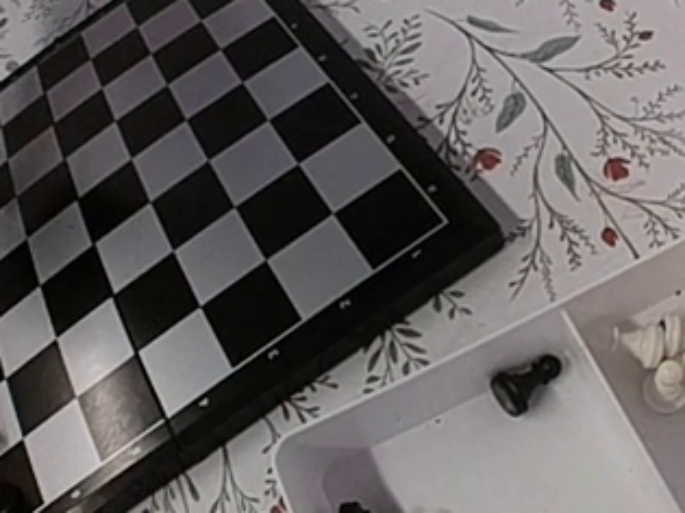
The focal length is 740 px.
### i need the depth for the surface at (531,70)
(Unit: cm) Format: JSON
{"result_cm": 31.3}

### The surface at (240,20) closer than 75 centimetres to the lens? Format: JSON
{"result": true}

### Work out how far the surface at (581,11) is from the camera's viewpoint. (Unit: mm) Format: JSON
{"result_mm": 322}

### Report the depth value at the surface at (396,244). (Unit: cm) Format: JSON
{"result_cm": 27.1}

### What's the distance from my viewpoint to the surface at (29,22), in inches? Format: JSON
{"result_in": 18.7}

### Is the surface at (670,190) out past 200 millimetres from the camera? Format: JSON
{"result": true}

